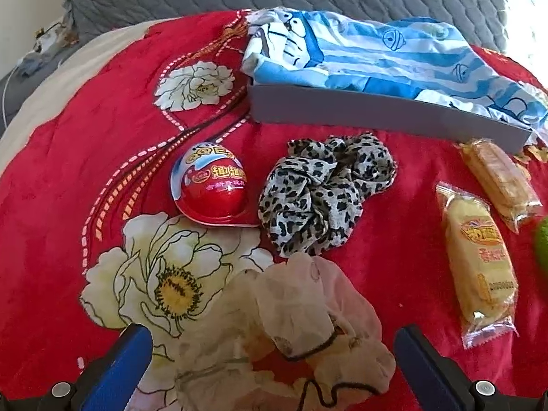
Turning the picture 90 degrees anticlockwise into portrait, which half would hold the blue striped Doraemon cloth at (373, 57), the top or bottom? top
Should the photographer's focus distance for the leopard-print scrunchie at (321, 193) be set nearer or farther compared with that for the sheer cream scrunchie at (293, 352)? farther
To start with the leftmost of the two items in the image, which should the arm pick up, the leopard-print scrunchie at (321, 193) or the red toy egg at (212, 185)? the red toy egg
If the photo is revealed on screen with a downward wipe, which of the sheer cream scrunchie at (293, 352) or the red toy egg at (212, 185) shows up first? the red toy egg
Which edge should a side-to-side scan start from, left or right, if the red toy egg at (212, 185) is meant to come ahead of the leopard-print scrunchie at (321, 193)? left
